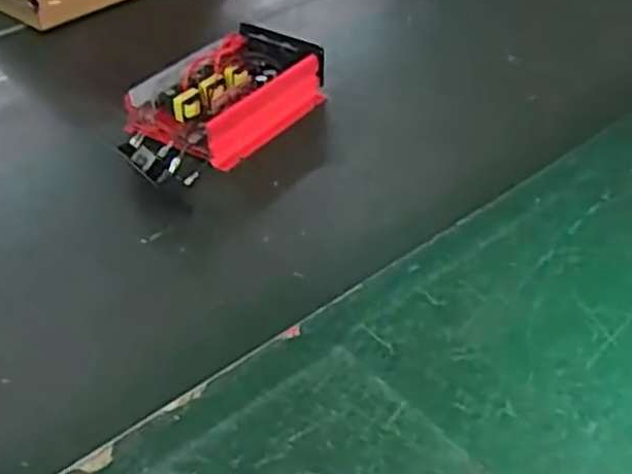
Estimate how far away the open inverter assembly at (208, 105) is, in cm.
90.0
